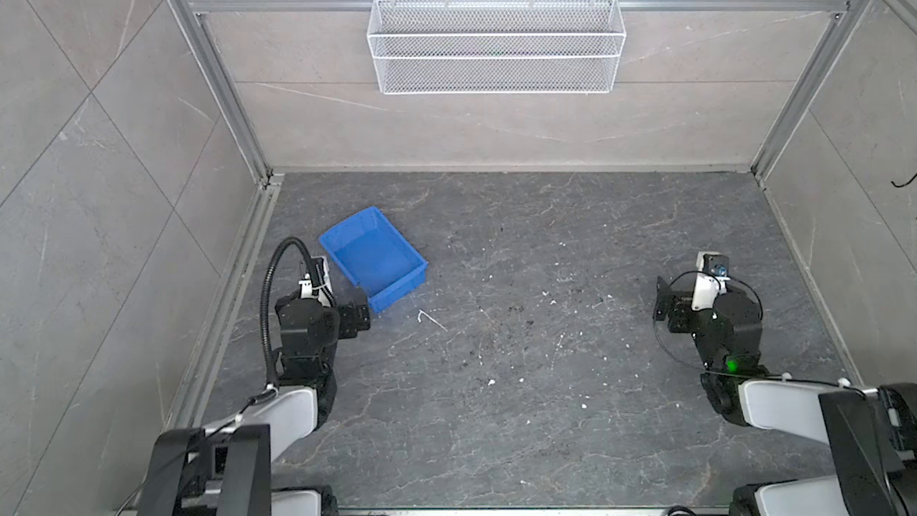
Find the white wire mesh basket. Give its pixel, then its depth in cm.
(588, 54), 90.1 cm
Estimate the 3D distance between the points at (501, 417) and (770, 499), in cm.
39.8
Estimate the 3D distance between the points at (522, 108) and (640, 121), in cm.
26.7
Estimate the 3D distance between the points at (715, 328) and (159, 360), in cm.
90.4
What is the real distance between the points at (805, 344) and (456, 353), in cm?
63.8
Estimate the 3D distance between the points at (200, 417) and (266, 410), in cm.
42.9
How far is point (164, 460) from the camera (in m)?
0.45
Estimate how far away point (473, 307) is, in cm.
100.4
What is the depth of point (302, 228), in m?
1.13
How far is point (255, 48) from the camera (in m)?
1.02
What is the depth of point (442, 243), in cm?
110.0
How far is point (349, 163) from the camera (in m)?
1.26
